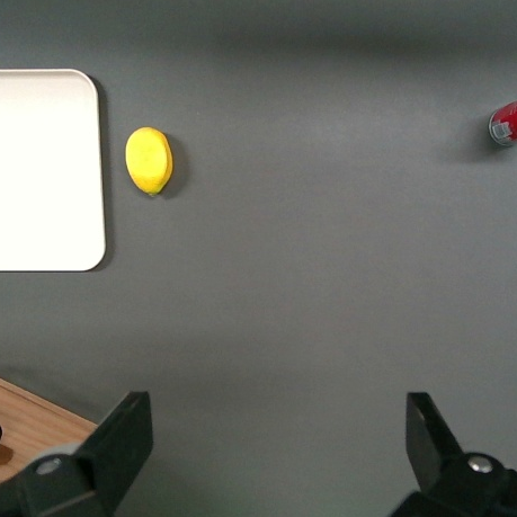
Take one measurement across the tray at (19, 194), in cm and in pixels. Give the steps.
Actual size ≈ 27.3 cm
Opposite edges: (20, 70), (20, 269)
Size in pixels = 269 − 70 = 199 px
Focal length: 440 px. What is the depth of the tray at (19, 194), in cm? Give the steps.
Distance = focal length × actual size / size in pixels = 440 × 27.3 / 199 = 60.4 cm
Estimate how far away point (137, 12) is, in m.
0.577
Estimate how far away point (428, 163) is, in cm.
60.0
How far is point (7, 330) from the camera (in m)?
0.616
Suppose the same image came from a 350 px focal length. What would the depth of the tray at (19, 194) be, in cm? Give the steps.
Distance = focal length × actual size / size in pixels = 350 × 27.3 / 199 = 48.0 cm
